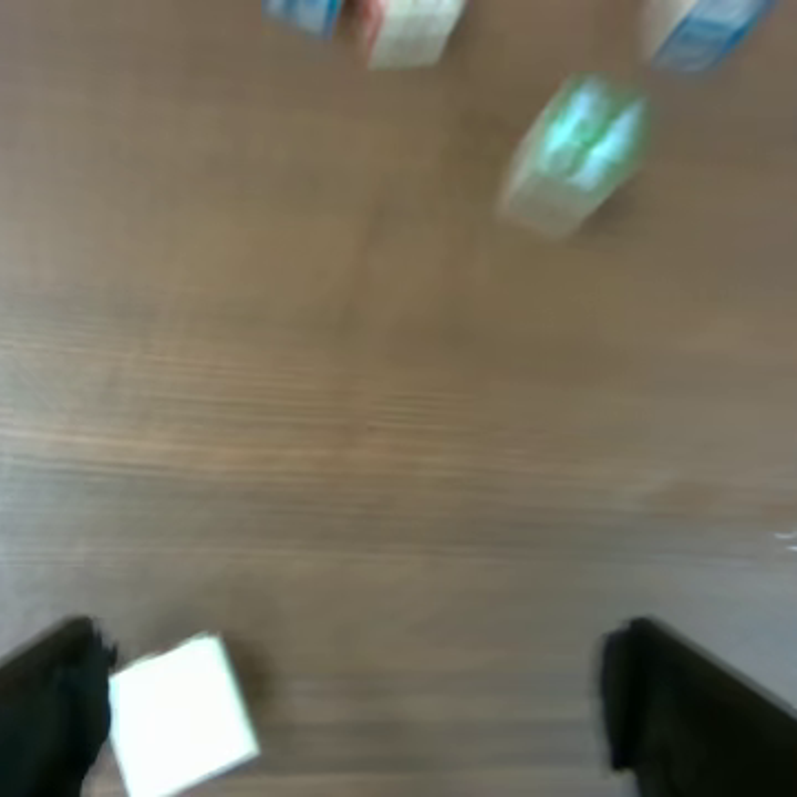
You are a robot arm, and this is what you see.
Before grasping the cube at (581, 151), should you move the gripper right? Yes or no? Yes
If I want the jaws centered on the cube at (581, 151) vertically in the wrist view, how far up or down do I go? Move 4.1 cm up.
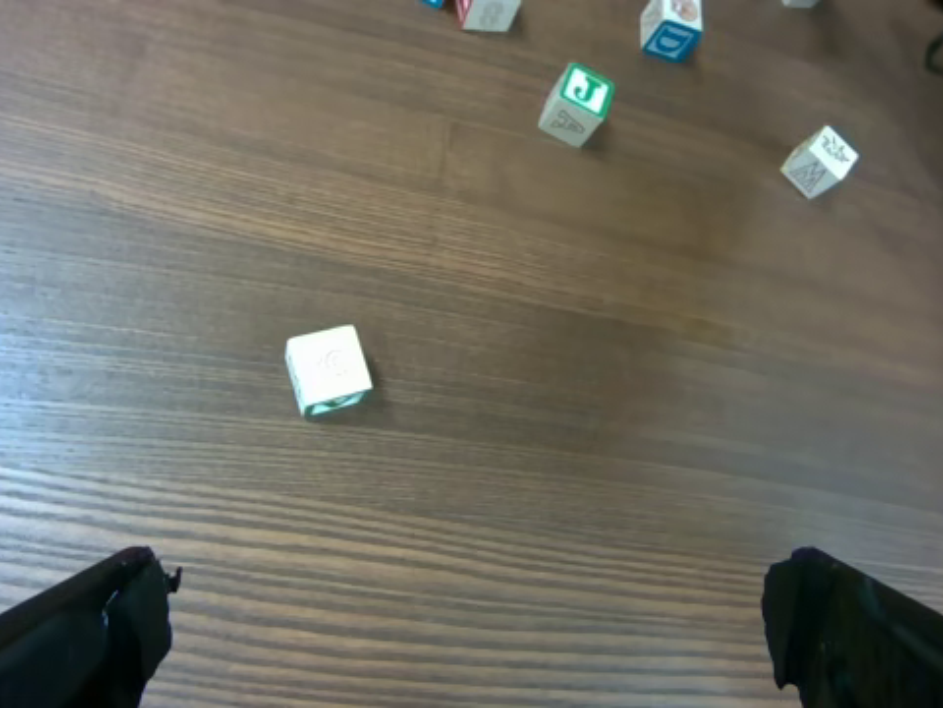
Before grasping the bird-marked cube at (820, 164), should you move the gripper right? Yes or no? Yes
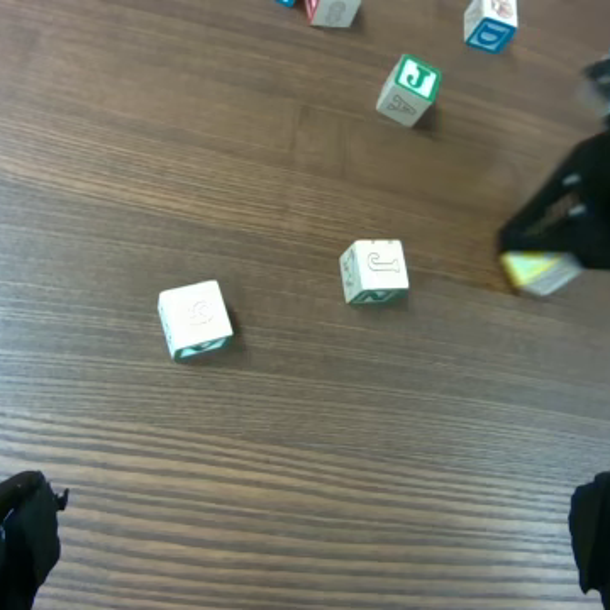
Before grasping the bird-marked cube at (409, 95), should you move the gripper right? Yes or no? Yes
